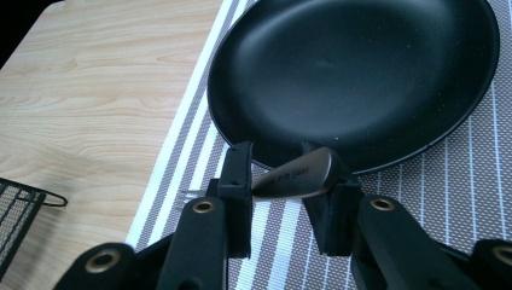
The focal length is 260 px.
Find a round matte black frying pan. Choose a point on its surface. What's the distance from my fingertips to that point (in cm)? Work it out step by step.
Where the fingertips would meet: pixel (276, 160), depth ≈ 11.2 cm
Round matte black frying pan: pixel (356, 76), depth ≈ 20.9 cm
Forward = object depth − fingertip depth = 20.9 − 11.2 = 9.7 cm
Right of the fingertips ≈ 7.2 cm
Down from the fingertips ≈ -6.1 cm
Total distance = √(forward² + right² + down²) = √(9.7² + 7.2² + (-6.1)²) = 13.5 cm
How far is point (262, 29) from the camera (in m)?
0.262
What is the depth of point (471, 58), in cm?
16.9
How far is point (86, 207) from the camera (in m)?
0.270
